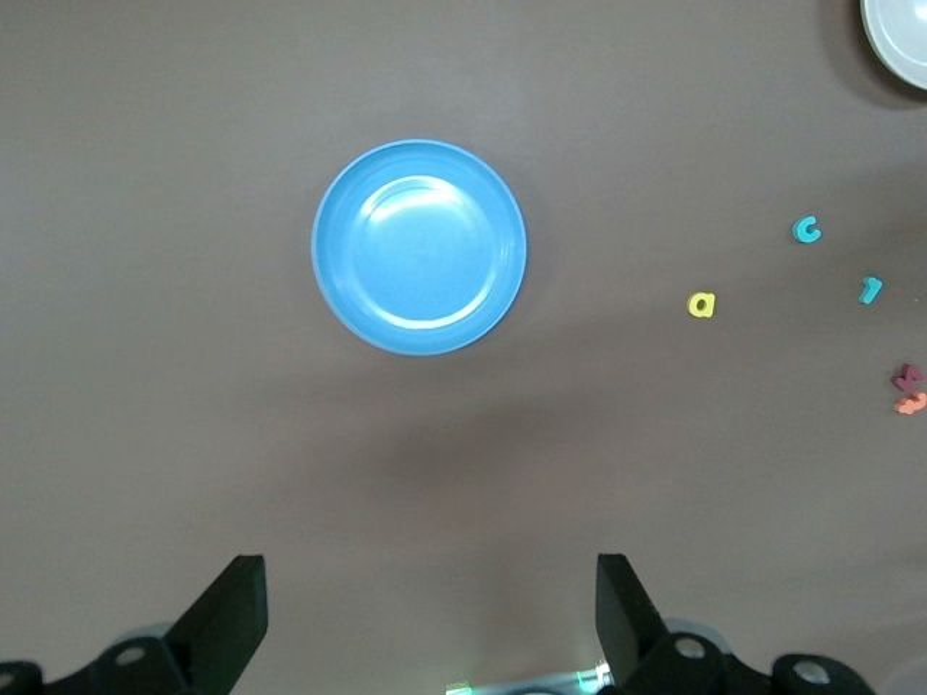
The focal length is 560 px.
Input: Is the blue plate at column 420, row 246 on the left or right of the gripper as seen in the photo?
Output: left
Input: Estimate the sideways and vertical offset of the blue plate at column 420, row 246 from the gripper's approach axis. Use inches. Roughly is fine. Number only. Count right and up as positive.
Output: -1, 5
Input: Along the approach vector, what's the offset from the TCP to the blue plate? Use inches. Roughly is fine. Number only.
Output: 15
